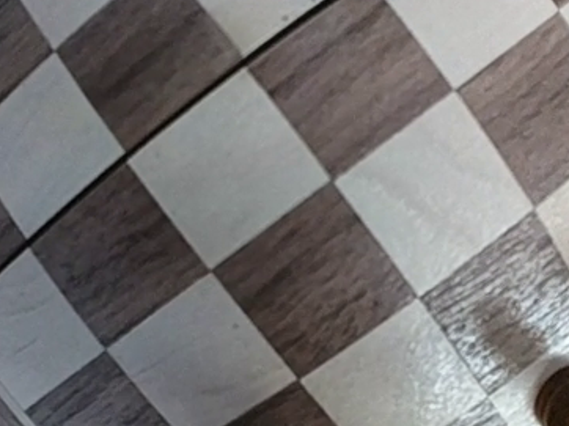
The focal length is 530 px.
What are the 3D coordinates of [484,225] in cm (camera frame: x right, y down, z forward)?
(4.1, 0.3, 10.3)

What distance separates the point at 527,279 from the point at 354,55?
0.059m

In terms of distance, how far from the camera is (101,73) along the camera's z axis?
0.104m

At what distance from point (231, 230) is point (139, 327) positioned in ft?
0.097

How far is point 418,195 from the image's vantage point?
0.338 ft

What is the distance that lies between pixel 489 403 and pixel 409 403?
19 mm

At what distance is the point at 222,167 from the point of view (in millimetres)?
104

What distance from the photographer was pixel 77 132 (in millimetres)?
105

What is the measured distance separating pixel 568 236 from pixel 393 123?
4.5 centimetres

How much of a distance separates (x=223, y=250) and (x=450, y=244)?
0.046 m

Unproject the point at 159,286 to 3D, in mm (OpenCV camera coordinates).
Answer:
(-26, 15, 108)

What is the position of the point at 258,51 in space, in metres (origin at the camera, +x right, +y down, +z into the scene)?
(-0.005, -0.032, 0.102)

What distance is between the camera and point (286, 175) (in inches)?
4.09

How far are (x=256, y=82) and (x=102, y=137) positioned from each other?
34mm

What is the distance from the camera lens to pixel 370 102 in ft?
0.333

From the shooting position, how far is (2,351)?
0.366 feet

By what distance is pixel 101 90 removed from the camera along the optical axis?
0.104 meters

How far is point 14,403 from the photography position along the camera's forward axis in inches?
4.45
